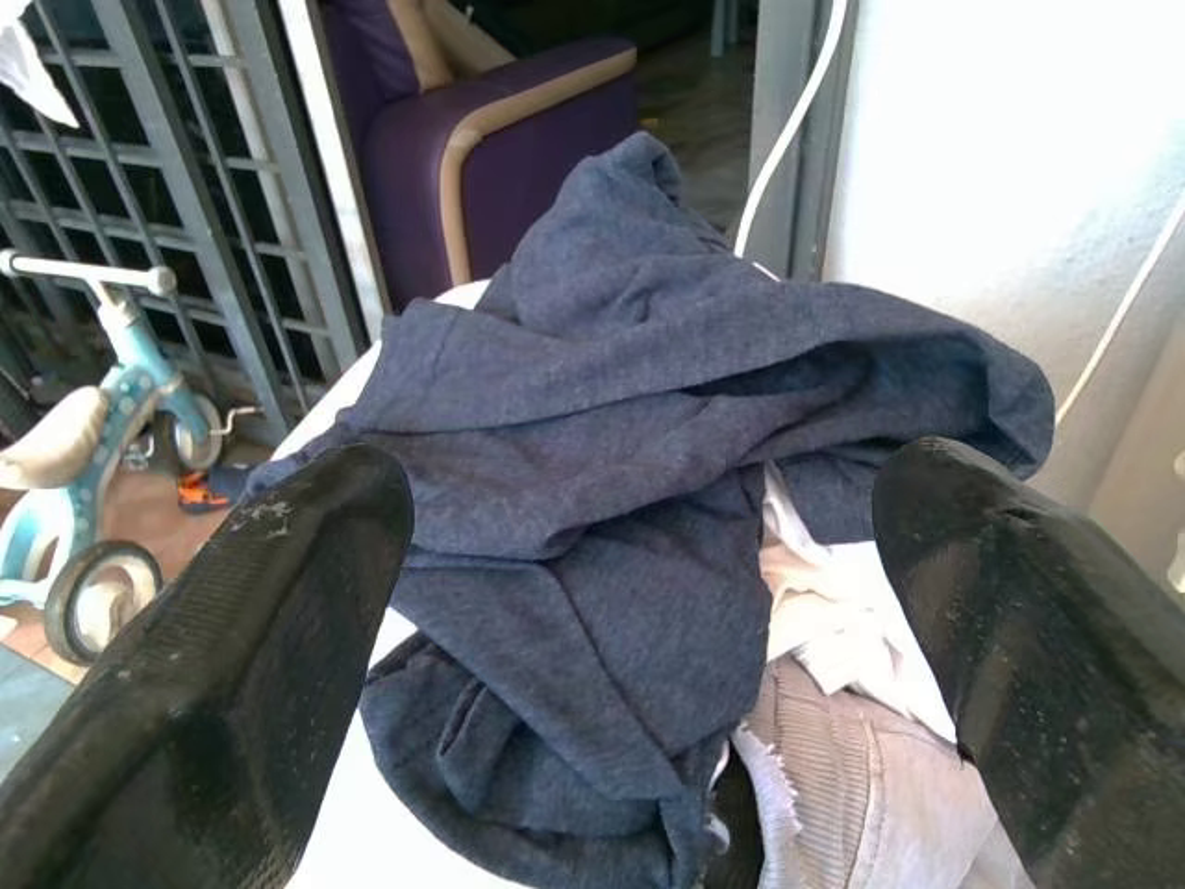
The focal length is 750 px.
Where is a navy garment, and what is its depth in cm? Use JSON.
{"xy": [650, 426], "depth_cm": 20.4}
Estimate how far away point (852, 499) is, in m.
0.205
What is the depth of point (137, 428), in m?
1.083
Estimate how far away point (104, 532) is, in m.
1.118
